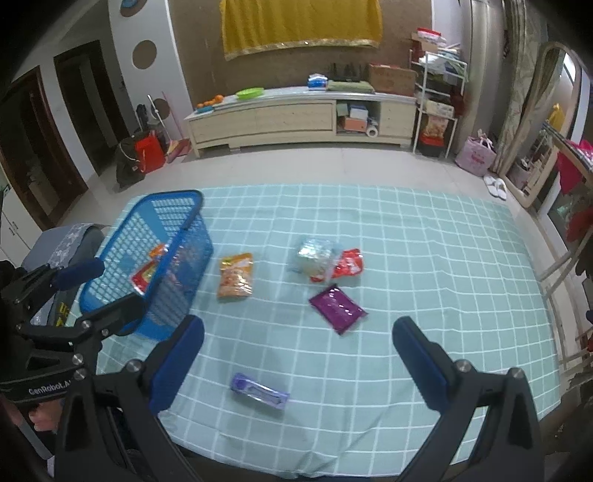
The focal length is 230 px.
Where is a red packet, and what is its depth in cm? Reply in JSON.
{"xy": [348, 265], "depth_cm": 37.6}
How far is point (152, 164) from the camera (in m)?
1.644
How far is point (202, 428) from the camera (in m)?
0.232
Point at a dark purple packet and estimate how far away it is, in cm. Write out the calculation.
Pixel: (332, 301)
Edge pixels: (325, 318), (348, 297)
Apparent span = sqrt((348 - 325)^2 + (318 - 297)^2) = 31 px
Actual span: about 4.8 cm
Distance from the camera = focal length * actual span / apparent span = 230 * 4.8 / 31 = 35.6 cm
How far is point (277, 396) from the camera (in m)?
0.251
